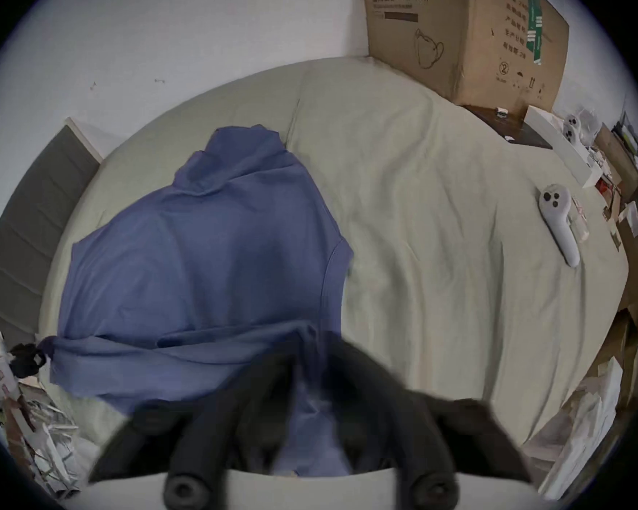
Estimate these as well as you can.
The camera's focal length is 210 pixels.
Operator: What is the depth value of the point at (134, 206)? Give it in mm. Answer in JSON.
Robot: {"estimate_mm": 263}
Operator: What is the depth value of the point at (255, 213)? Give it in mm. Answer in JSON.
Robot: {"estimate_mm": 222}
Operator: What is the depth value of the point at (357, 170)? Give it in mm. Answer in JSON.
Robot: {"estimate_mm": 245}
Operator: What is the depth value of the point at (331, 133)? Give it in mm. Answer in JSON.
Robot: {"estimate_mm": 290}
Operator: What is the depth value of the point at (422, 200)? Give it in mm. Answer in JSON.
Robot: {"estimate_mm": 214}
